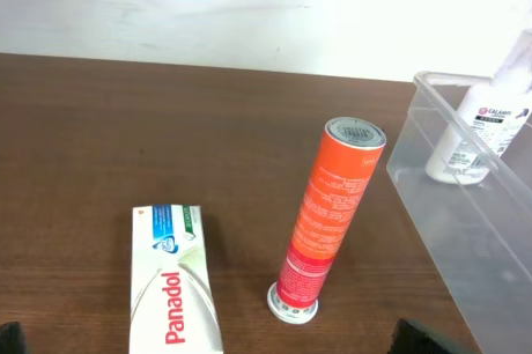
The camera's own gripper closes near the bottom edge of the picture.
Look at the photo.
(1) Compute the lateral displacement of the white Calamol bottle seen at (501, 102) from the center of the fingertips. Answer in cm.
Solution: 24.9 right
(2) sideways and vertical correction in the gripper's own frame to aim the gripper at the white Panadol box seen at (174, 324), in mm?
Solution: 21 left; 79 down
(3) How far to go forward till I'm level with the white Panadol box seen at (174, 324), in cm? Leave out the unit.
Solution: 9.0
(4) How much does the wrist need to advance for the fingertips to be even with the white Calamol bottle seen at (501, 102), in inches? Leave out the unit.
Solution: 10.1
